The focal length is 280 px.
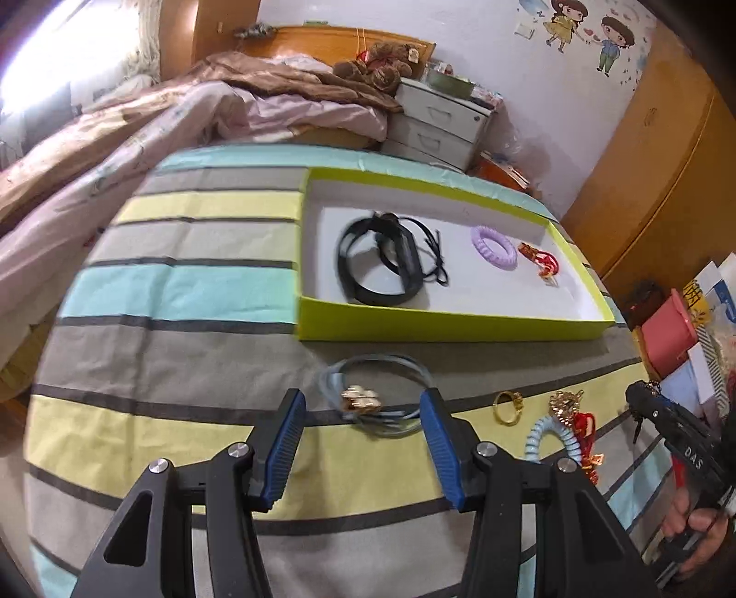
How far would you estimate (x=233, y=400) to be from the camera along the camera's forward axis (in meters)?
0.12

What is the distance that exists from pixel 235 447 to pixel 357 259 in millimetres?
150

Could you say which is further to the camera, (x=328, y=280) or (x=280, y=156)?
(x=280, y=156)

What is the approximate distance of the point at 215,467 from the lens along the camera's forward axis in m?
0.06

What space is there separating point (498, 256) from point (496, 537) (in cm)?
23.4

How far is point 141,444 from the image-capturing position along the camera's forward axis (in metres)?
0.09

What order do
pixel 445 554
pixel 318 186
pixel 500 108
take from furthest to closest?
1. pixel 500 108
2. pixel 318 186
3. pixel 445 554

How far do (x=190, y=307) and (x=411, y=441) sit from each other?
0.14m

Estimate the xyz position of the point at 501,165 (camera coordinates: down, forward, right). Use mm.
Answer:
(-786, 1145, 686)

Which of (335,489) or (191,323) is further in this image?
(191,323)

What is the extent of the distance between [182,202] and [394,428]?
249 millimetres

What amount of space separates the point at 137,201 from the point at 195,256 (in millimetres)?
130

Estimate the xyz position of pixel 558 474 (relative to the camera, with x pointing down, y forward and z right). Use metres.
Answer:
(0.044, 0.059, 0.056)

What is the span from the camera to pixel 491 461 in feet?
0.23

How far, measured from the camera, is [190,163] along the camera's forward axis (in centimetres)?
24.2

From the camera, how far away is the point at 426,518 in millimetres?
109

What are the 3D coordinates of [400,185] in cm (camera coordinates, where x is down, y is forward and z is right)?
(-12.4, 23.4, 3.2)

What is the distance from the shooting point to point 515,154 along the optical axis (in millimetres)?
1143

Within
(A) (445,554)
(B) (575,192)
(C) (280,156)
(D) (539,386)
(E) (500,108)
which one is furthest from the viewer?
(B) (575,192)

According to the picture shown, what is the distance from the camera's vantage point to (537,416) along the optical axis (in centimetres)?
15.5

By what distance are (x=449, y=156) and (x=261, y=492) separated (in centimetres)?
127.7

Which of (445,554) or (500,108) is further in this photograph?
(500,108)

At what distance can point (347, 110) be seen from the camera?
29.84 inches
